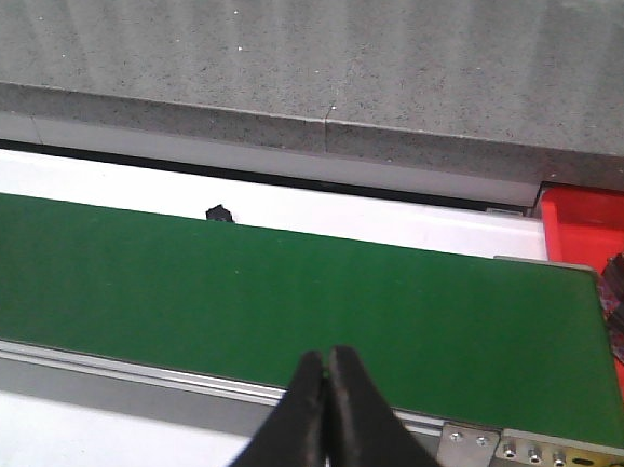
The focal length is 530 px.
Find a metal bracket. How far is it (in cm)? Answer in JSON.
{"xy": [466, 445], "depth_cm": 32.3}
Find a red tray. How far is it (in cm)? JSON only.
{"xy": [586, 222], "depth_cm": 53.8}
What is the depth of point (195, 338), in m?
0.358
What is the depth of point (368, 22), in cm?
71.0
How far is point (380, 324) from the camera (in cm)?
36.9
